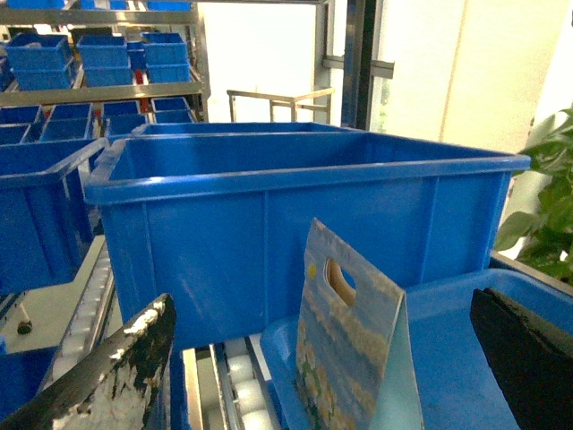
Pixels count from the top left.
Input: Which one is less far from the gripper tips: the pale cloud-printed paper gift bag at pixel (x=354, y=366) or the shallow blue plastic tray at pixel (x=450, y=408)?
Output: pale cloud-printed paper gift bag
